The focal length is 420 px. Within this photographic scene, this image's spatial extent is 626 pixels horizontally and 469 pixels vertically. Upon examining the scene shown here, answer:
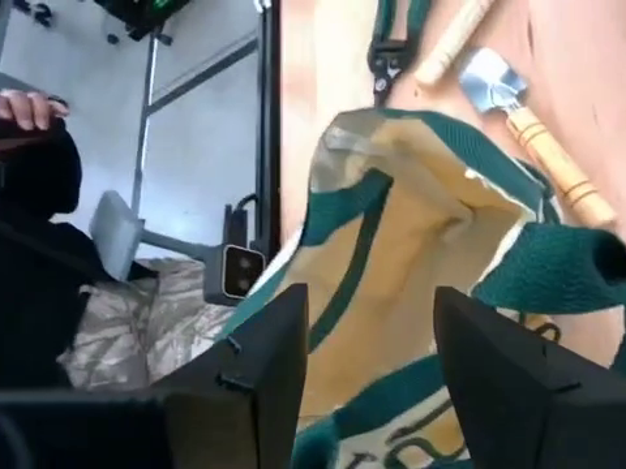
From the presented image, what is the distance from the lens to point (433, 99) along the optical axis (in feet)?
1.04

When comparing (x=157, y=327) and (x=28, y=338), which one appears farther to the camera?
(x=157, y=327)

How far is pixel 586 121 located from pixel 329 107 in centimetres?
20.9

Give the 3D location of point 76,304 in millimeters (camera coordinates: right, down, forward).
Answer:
(-340, 100, 624)

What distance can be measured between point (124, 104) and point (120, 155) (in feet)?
1.13

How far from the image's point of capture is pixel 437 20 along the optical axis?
33.2 centimetres

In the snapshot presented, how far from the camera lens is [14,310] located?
0.56 meters

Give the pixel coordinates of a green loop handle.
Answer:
(573, 279)

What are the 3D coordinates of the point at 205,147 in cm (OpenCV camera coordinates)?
(-49.0, -39.8, 196.3)

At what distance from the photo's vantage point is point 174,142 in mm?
2142

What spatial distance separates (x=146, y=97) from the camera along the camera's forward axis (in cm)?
241.3

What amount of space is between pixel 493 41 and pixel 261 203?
236mm

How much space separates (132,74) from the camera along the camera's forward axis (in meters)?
2.59

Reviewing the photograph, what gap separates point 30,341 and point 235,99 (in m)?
1.53

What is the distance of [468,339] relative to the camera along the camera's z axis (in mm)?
82

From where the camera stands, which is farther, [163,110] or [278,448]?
[163,110]

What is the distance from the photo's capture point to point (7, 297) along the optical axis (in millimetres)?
560

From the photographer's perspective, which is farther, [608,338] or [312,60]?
[312,60]
